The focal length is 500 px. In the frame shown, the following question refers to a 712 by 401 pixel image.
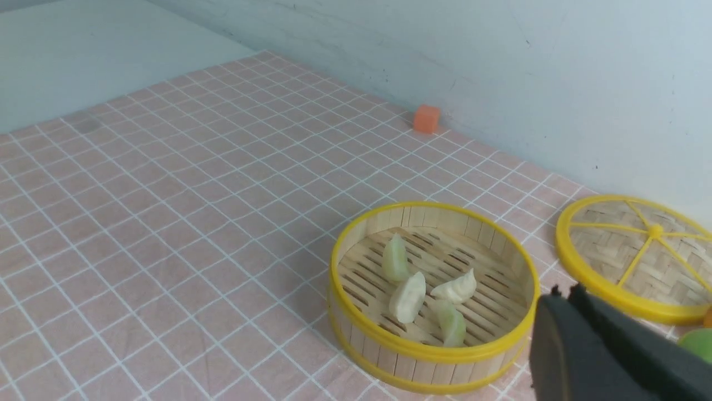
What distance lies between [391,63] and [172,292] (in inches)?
22.61

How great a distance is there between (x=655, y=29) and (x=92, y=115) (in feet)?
2.885

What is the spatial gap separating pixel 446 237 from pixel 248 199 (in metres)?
0.290

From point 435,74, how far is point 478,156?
165 mm

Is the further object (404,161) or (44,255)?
(404,161)

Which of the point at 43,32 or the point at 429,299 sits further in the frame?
the point at 43,32

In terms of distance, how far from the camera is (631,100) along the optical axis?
687 millimetres

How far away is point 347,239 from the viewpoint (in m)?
0.582

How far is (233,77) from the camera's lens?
3.401 ft

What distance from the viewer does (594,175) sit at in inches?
30.27

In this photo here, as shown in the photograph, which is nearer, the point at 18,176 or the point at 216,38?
the point at 18,176

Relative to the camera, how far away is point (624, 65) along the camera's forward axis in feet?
2.210

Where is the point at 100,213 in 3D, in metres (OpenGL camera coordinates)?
(-0.359, -0.004, -0.686)

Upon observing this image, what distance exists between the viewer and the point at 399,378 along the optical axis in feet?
1.603

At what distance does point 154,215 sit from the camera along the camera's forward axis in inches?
27.04

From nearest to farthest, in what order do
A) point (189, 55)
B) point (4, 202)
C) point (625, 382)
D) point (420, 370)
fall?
point (625, 382) → point (420, 370) → point (4, 202) → point (189, 55)

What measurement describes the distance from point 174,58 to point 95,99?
0.718 ft

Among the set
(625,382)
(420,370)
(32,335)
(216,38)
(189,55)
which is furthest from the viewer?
(216,38)

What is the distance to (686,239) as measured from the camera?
2.157ft

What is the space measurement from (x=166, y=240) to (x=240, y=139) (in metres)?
0.256

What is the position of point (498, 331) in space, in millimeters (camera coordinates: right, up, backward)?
(137, -126, -524)

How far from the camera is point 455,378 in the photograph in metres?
0.481

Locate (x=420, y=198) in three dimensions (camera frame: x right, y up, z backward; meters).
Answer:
(0.080, 0.017, -0.741)
